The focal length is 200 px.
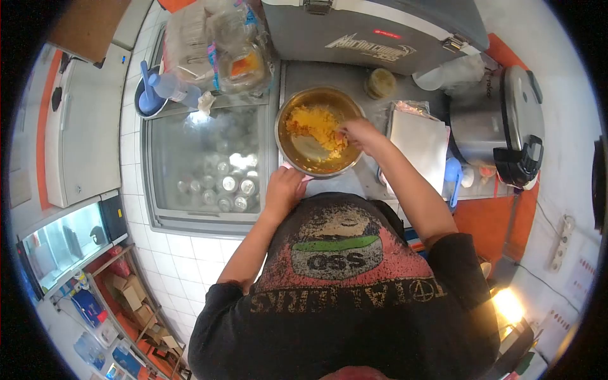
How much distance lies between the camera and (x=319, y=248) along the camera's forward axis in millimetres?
280

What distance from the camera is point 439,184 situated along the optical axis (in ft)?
2.02

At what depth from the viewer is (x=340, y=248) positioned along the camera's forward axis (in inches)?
10.69

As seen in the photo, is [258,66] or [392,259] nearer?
[392,259]

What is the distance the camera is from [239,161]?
2.476 ft

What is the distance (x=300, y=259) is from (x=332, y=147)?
40.3cm

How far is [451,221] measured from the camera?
31.0 cm

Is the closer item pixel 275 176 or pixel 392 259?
pixel 392 259

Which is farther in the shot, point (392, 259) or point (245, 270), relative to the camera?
point (245, 270)

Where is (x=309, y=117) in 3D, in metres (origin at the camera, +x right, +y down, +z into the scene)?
(0.000, -0.194, 0.537)

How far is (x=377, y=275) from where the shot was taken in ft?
0.70

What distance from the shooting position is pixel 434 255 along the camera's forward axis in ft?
0.91

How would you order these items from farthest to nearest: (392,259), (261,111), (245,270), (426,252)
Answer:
1. (261,111)
2. (245,270)
3. (426,252)
4. (392,259)

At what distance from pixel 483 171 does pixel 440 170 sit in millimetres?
381

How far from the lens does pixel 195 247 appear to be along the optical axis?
59.00 inches

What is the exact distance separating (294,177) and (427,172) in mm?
485

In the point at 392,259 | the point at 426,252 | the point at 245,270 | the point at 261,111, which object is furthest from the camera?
the point at 261,111

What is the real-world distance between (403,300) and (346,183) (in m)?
0.46

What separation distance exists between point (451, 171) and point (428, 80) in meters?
0.37

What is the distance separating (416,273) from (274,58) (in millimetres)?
650

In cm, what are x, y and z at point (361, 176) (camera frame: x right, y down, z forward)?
(17.5, -3.0, 63.8)

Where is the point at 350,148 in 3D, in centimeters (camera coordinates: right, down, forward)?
(12.5, -11.2, 58.2)

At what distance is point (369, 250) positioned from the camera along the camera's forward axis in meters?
0.26
